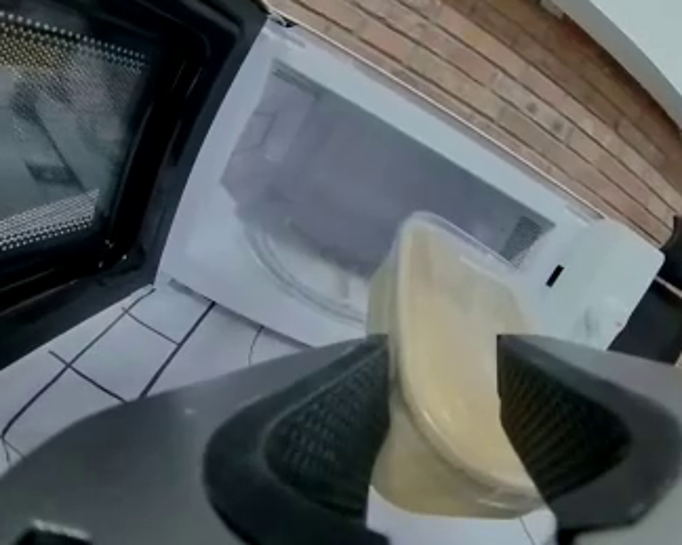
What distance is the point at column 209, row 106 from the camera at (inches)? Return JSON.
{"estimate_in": 7.9}
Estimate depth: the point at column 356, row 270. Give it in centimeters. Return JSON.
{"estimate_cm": 40.7}
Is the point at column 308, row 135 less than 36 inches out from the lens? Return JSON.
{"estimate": true}
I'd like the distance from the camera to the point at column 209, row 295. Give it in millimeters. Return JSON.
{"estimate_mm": 296}
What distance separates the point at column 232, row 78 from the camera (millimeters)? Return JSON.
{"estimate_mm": 199}
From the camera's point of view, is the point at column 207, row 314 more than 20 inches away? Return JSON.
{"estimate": false}
